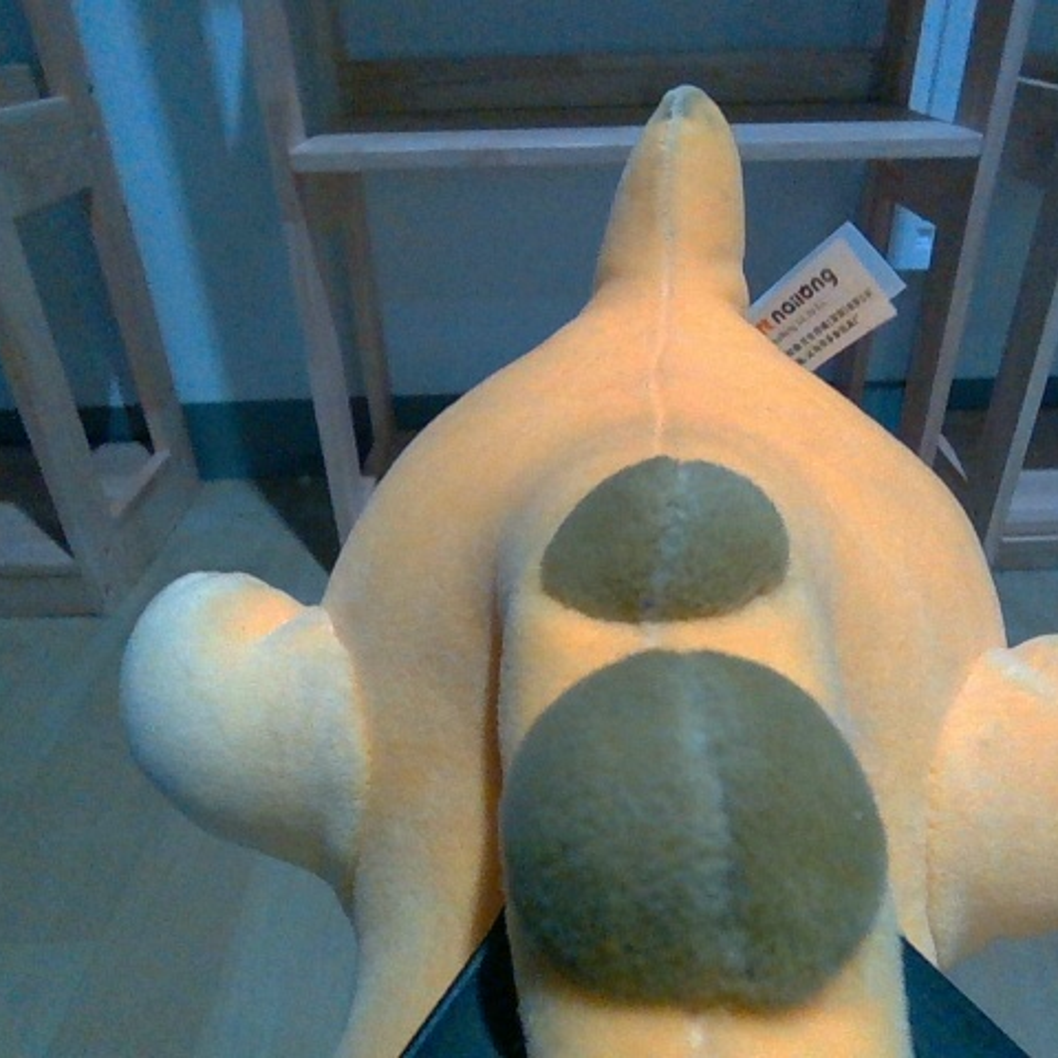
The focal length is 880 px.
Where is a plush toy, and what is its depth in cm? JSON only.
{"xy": [653, 673], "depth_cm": 6.7}
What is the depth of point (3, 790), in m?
0.80
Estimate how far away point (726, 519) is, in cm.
7.0
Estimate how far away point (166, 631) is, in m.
0.14
